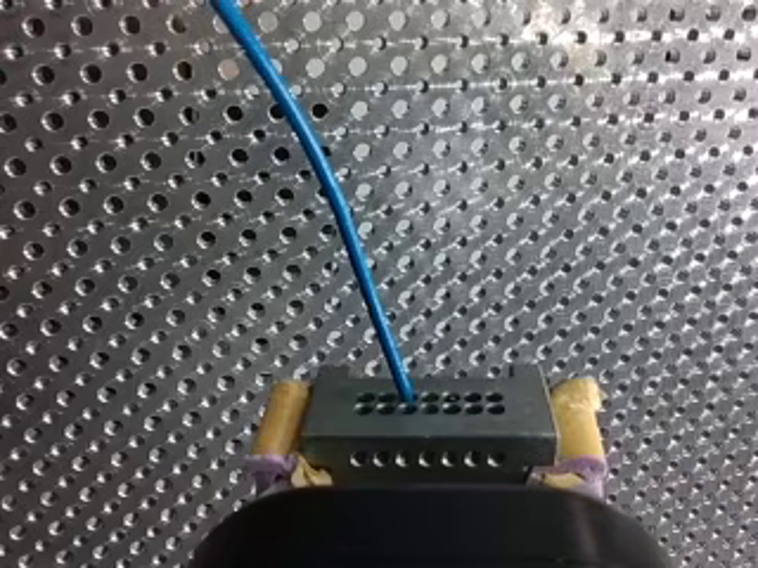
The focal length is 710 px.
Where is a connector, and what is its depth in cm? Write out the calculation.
Pixel: (427, 441)
Edge pixels: (299, 427), (552, 424)
Size in pixels = √((552 − 299)² + (427 − 424)²) = 253 px
Actual size ≈ 4.2 cm
Distance from the camera = focal length × actual size ÷ size in pixels = 710 × 4.2 ÷ 253 = 11.8 cm
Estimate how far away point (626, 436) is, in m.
0.446
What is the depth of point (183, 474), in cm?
40.0
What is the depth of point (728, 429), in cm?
45.8
